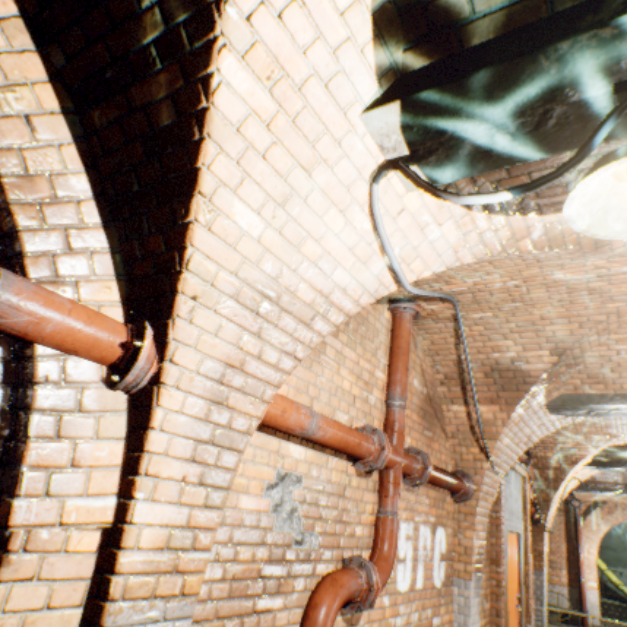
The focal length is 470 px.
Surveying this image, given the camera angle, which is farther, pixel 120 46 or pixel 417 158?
pixel 417 158

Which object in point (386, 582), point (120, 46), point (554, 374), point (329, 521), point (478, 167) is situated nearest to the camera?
point (120, 46)

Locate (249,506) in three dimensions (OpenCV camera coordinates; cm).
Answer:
(-38, 115, 274)

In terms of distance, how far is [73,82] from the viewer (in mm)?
1992

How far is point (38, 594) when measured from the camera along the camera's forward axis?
165 centimetres

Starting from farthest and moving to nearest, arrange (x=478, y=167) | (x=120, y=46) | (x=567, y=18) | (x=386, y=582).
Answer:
(x=386, y=582)
(x=478, y=167)
(x=120, y=46)
(x=567, y=18)

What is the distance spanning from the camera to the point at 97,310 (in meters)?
1.93

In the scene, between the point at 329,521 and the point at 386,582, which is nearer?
the point at 329,521

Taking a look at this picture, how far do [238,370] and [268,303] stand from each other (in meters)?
0.36

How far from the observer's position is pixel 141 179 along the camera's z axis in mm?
1981

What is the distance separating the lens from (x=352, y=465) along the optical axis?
12.4 ft

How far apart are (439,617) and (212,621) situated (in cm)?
370

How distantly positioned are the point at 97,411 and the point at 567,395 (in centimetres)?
553

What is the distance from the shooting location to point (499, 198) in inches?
73.4

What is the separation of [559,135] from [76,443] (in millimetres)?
2324

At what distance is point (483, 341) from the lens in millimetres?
5060

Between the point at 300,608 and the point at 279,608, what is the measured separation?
237 mm

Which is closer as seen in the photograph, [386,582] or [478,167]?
[478,167]

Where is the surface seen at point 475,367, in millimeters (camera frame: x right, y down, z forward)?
(1862, 631, 5347)

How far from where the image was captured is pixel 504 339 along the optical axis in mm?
4939

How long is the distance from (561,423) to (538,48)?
248 inches

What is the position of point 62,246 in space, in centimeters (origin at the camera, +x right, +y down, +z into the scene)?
(-99, -26, 185)

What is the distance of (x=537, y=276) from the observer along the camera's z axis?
156 inches
